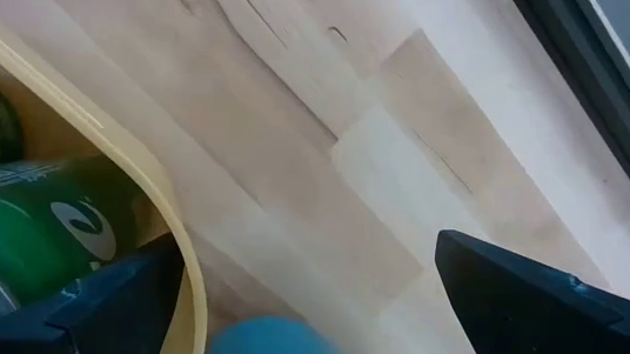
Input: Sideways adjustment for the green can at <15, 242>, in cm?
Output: left 7.5
